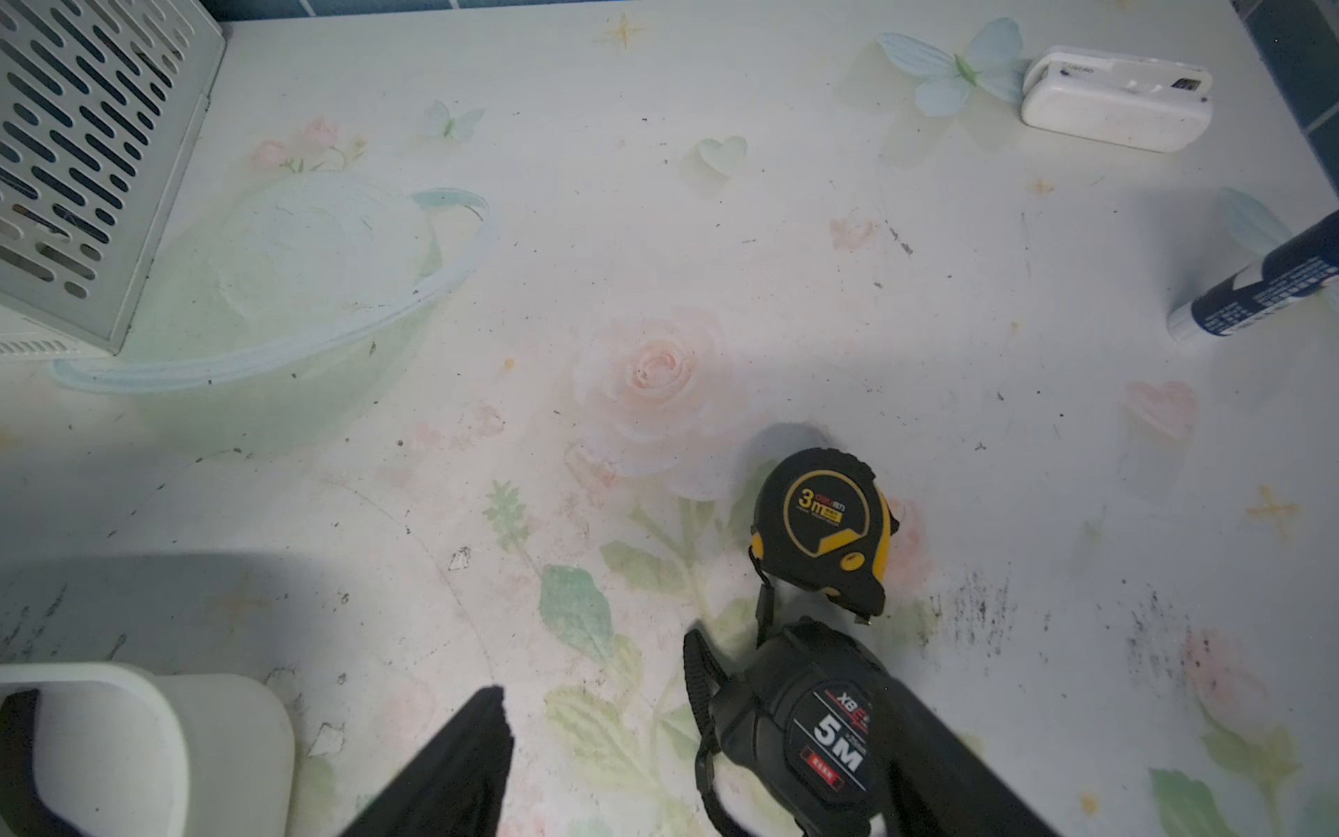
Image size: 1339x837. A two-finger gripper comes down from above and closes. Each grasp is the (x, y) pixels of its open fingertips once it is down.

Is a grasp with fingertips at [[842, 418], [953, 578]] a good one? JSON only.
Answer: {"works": false, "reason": "slips"}

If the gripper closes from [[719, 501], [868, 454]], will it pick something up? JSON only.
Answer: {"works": true}

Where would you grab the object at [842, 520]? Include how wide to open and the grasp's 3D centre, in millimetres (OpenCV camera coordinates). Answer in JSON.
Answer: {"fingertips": [[774, 458], [876, 629]], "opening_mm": 90, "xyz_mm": [74, 49, 237]}

